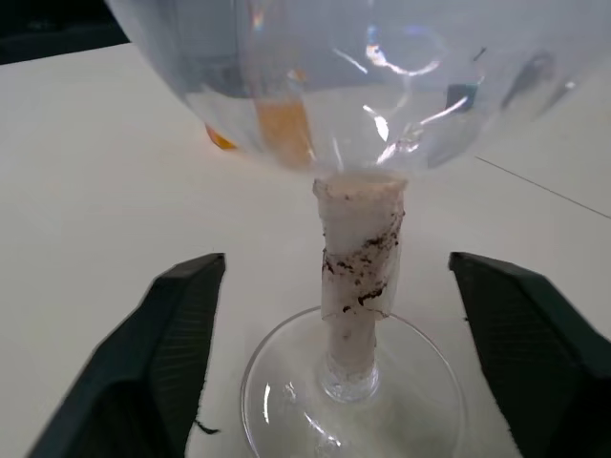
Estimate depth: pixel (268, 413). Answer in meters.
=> 0.117 m
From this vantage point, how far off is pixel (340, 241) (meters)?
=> 0.080 m
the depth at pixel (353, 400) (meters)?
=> 0.119 m
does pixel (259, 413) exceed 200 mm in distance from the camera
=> No
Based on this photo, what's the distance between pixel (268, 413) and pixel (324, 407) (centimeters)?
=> 1.7 cm
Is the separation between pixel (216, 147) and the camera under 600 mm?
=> Yes
